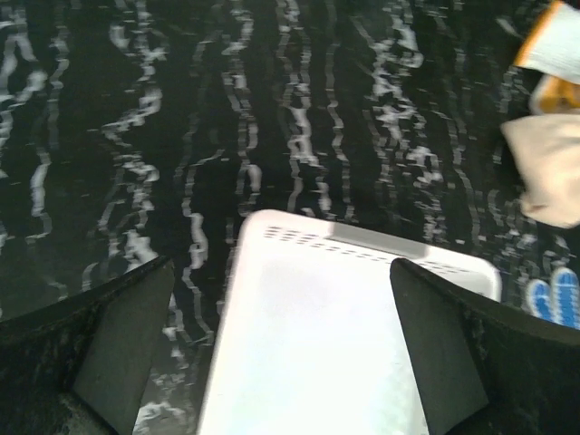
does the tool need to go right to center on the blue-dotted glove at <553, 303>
yes

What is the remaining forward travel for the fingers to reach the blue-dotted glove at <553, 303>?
The remaining forward travel before the fingers are even with the blue-dotted glove at <553, 303> is 97 mm.

